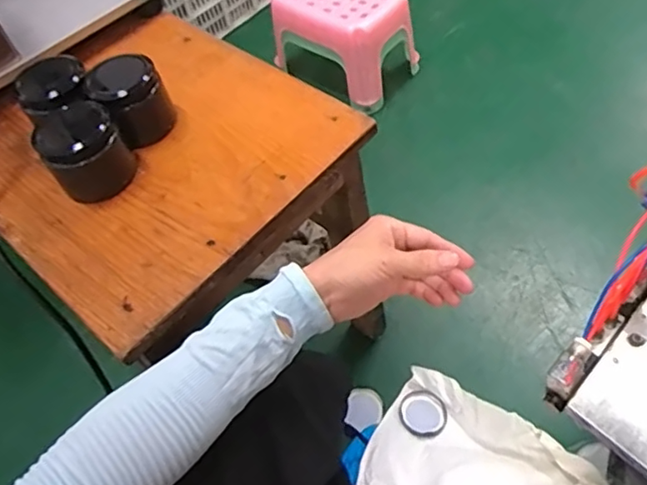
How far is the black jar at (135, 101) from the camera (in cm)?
55.9
